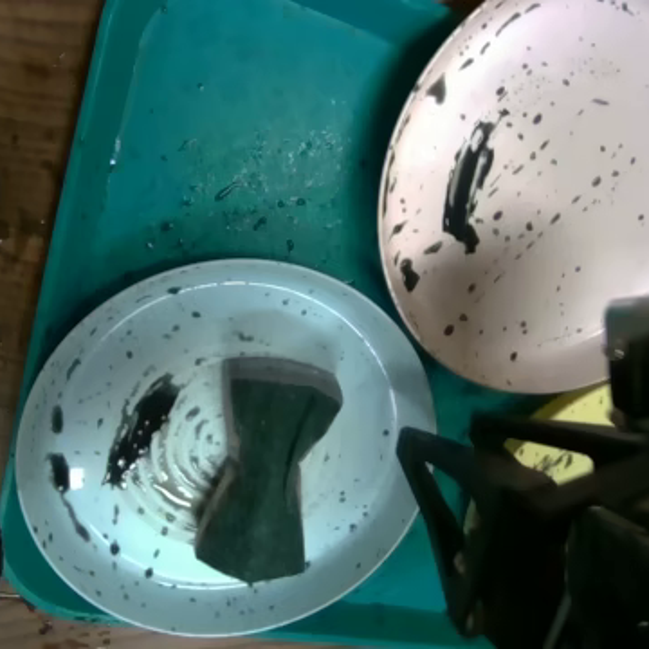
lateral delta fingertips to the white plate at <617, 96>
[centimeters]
Around 14.4 centimeters right.

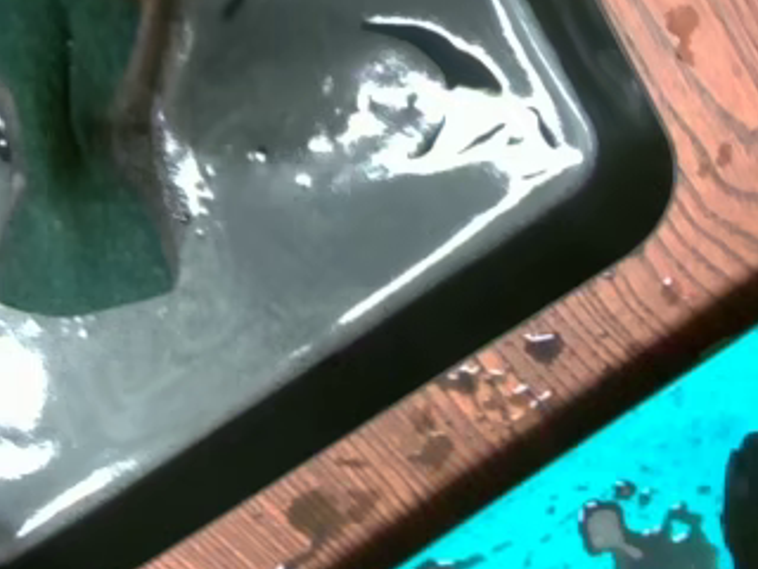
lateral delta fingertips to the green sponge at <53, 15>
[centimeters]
Around 7.0 centimeters left.

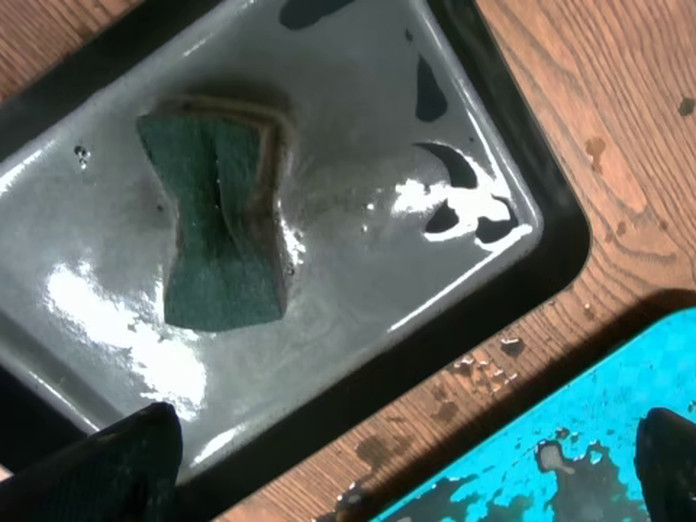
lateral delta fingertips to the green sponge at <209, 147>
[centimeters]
Around 7.5 centimeters left.

